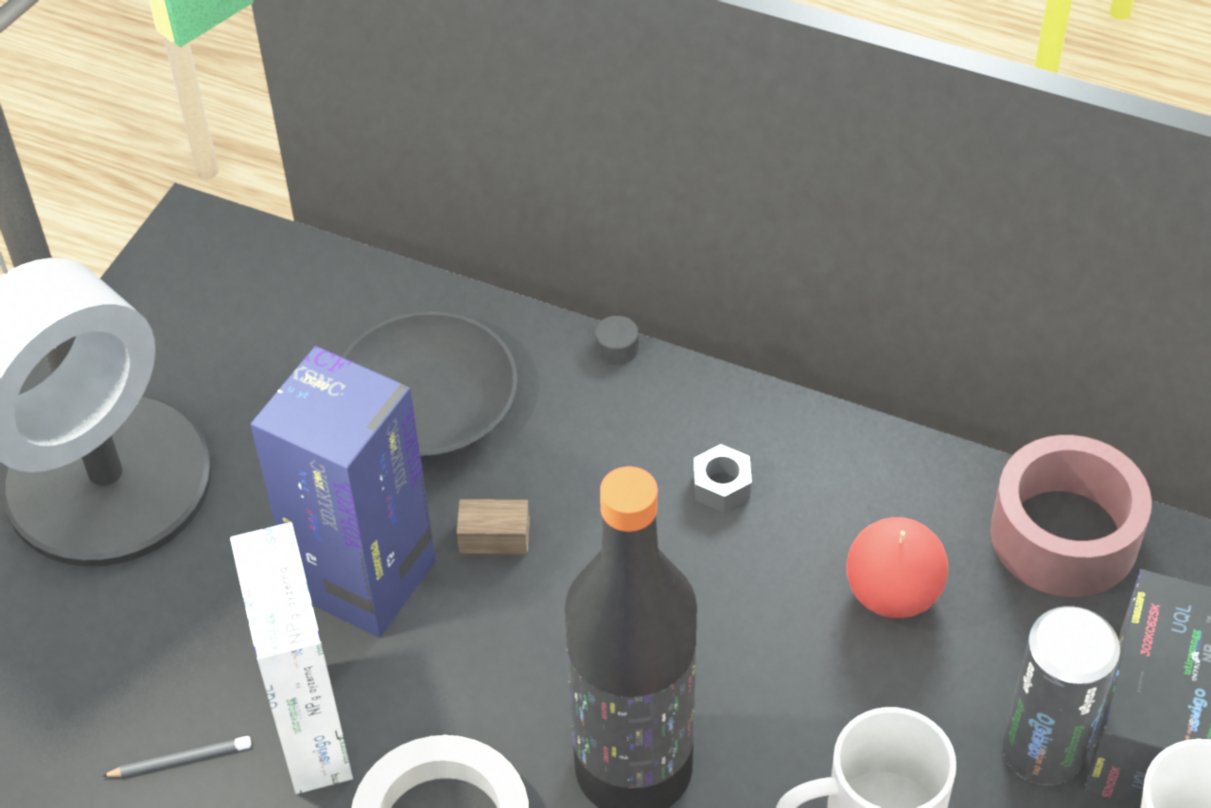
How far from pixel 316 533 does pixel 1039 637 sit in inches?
18.00

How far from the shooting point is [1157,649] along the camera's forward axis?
1315mm

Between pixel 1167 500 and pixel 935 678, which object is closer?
pixel 935 678

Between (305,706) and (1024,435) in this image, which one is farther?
(1024,435)

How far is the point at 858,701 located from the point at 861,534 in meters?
0.111

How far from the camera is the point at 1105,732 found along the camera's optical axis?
4.199 ft

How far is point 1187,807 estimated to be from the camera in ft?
4.220

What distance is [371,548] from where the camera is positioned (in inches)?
53.01

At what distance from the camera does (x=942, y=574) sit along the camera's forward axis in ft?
4.558

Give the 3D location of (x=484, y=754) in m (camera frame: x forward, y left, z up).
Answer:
(1.335, 0.076, -0.222)

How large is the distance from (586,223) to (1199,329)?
509 millimetres

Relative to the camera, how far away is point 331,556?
136.6 cm

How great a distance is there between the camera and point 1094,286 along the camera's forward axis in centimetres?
157.2

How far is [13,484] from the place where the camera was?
1.487 meters

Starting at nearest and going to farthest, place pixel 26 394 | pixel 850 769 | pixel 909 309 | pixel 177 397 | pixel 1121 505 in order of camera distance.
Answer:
1. pixel 26 394
2. pixel 850 769
3. pixel 1121 505
4. pixel 177 397
5. pixel 909 309

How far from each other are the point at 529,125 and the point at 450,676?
50.9cm

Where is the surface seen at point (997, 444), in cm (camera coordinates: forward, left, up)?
(175.6, -32.6, -3.3)

